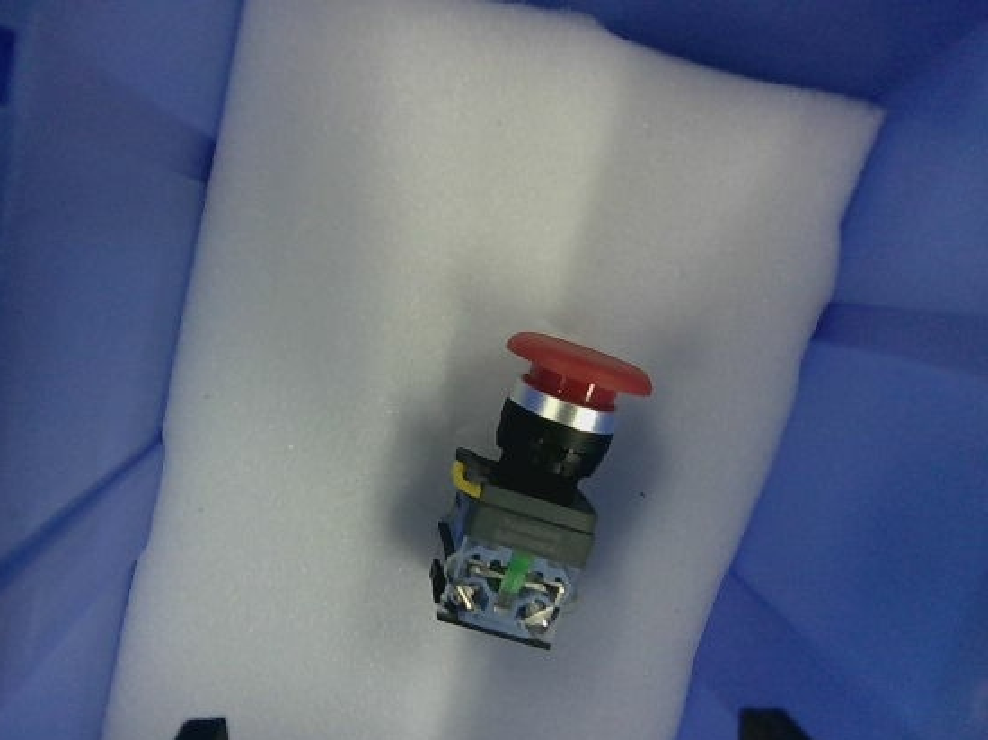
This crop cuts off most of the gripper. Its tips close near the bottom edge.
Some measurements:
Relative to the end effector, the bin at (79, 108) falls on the left.
